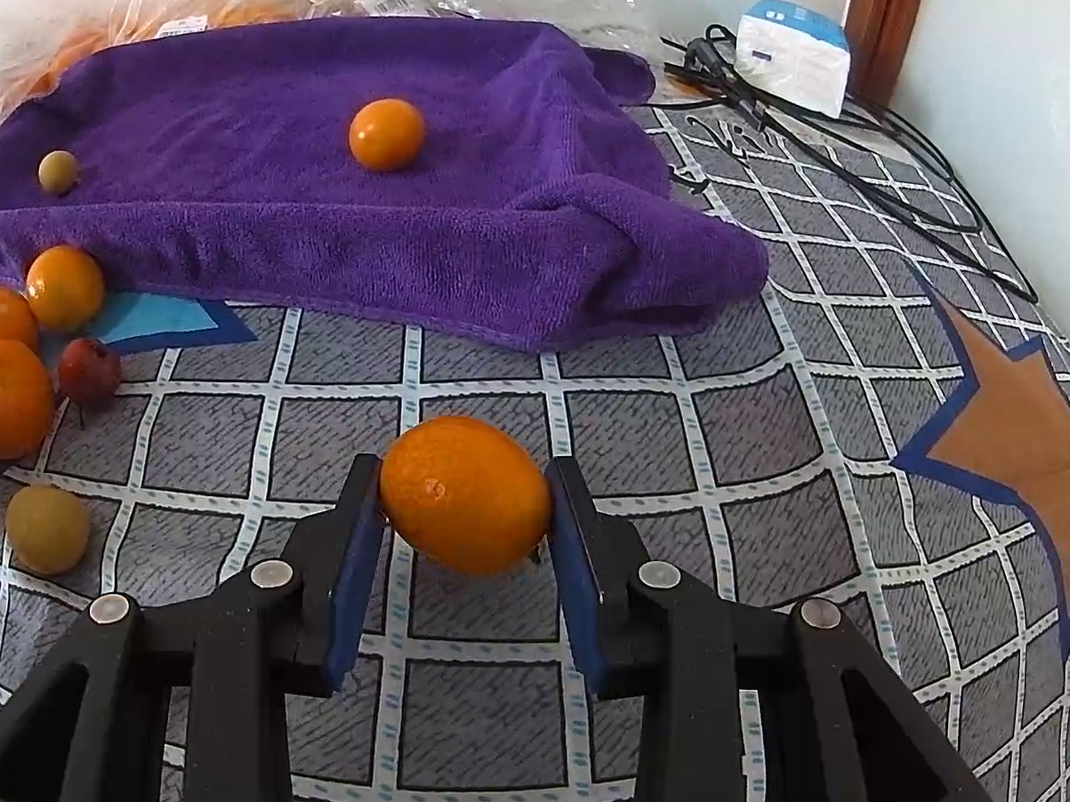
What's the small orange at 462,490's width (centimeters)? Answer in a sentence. Edge to edge, the small orange at 462,490 spans 3.4 cm.
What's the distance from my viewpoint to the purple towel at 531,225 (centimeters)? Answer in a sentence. From the lens, the purple towel at 531,225 is about 15.4 cm away.
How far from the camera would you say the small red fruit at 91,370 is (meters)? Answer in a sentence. The distance from the camera to the small red fruit at 91,370 is 0.147 m.
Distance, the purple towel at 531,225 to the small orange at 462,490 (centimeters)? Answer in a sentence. The segment joining the purple towel at 531,225 and the small orange at 462,490 has a length of 8.5 cm.
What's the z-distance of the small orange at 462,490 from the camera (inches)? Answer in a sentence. In camera coordinates, the small orange at 462,490 has a depth of 3.8 in.
